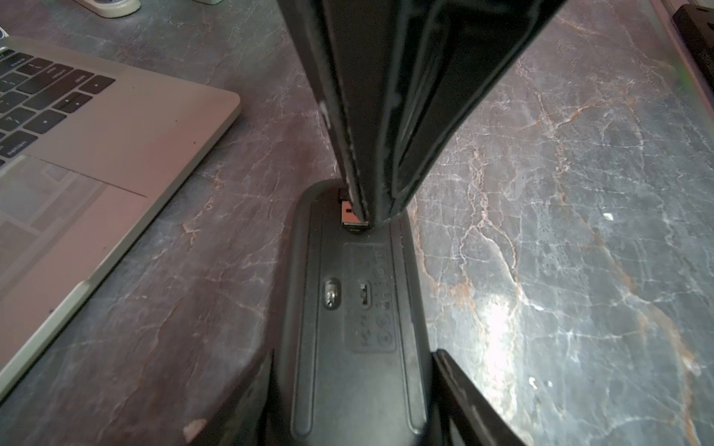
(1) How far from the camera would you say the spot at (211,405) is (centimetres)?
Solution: 9.4
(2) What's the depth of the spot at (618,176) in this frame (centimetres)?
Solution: 15.3
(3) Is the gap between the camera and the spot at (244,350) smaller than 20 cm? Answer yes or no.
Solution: Yes
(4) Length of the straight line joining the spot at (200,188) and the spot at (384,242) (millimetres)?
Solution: 110
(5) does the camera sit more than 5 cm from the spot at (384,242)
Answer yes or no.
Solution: Yes
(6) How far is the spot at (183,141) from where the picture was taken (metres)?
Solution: 0.146
